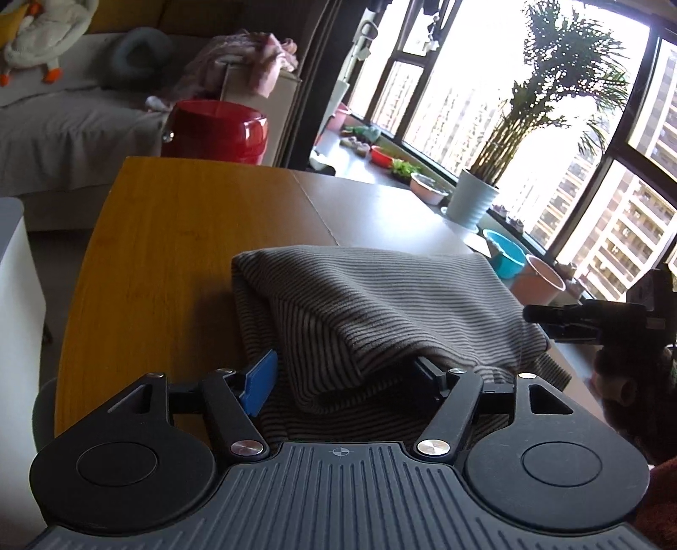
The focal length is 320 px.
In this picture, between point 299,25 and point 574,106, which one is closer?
point 299,25

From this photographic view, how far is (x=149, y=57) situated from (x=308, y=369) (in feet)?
4.894

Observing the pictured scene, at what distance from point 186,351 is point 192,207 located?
19.6 centimetres

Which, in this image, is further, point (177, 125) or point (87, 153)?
point (87, 153)

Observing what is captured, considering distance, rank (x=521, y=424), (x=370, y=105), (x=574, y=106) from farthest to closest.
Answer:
1. (x=370, y=105)
2. (x=574, y=106)
3. (x=521, y=424)

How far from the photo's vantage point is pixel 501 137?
1.807 meters

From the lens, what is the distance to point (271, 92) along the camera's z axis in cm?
83.7

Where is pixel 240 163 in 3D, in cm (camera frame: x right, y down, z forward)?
(-15.6, -18.4, 46.1)

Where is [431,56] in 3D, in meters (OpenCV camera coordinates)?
(0.947, -2.288, 2.542)

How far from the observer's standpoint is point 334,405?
15.4 cm

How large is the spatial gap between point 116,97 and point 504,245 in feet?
7.471

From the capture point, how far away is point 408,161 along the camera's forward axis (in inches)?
114.18

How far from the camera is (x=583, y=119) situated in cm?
144.1

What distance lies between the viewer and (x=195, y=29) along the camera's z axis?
1072 millimetres

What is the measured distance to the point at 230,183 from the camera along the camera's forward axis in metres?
0.401

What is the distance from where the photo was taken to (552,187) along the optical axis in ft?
5.909

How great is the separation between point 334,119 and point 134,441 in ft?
12.710

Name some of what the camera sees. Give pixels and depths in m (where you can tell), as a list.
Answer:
- worktop (169, 237): 0.275 m
- striped garment (380, 313)
